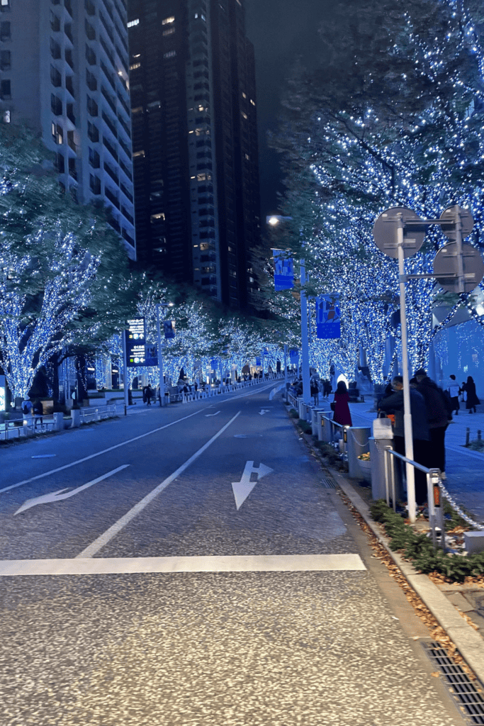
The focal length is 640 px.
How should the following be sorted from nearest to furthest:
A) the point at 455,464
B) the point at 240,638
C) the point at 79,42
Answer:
1. the point at 240,638
2. the point at 455,464
3. the point at 79,42

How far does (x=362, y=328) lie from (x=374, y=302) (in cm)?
602

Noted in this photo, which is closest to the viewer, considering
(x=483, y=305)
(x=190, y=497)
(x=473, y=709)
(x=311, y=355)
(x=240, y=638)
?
(x=473, y=709)

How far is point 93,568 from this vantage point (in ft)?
20.0

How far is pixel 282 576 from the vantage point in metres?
5.76

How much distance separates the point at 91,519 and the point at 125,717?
5363mm

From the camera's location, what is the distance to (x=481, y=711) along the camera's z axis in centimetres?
331

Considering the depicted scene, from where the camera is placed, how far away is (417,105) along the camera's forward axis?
13.6 meters

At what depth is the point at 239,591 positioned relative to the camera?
5.35 metres

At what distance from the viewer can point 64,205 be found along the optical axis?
3069 centimetres

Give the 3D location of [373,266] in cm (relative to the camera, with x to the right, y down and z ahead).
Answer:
(476, -351, 2306)

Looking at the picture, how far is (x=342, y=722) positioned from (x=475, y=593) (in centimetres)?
231

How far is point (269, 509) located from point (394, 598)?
3925 mm

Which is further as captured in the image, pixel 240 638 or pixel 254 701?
pixel 240 638

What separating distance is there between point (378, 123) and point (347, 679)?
13410 millimetres

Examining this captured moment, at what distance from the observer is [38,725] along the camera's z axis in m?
3.19

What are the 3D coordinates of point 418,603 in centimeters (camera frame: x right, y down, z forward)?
(138, 188, 498)

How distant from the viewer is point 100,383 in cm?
7900

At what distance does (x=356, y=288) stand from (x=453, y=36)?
14.5 metres

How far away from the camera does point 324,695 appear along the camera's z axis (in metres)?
3.46

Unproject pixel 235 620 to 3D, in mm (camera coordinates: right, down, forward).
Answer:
(-47, 1886, 4668)

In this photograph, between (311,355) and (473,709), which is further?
(311,355)

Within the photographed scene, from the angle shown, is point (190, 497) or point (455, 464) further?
point (455, 464)
